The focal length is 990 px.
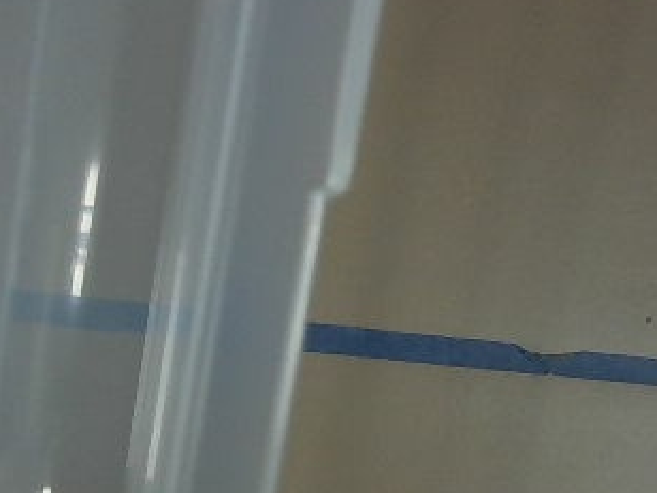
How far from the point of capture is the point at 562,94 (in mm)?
332

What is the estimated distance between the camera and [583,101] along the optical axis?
1.096 ft

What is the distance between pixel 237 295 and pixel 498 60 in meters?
0.112

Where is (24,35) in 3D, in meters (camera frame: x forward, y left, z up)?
(0.293, 0.088, 0.061)

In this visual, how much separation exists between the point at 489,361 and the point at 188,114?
0.428 feet

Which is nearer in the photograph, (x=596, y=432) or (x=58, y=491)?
(x=58, y=491)

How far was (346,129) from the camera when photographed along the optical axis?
0.318 metres

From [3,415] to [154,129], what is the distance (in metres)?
0.101

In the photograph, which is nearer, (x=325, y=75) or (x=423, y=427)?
(x=325, y=75)

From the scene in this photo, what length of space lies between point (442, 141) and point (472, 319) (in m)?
0.060

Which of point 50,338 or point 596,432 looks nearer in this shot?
point 50,338

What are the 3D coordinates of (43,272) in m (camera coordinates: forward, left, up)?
(0.302, 0.087, -0.008)

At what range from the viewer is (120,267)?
0.308 m

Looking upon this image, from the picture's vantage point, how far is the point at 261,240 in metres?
0.316

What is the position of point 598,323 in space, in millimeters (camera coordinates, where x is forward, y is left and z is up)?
(347, -94, -27)

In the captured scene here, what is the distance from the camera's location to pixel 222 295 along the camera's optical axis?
316 mm

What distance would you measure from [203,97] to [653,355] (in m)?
0.181

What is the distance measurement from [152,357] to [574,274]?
0.145 metres

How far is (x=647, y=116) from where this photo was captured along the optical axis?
0.340 m

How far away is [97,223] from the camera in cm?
30.4

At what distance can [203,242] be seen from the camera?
312mm
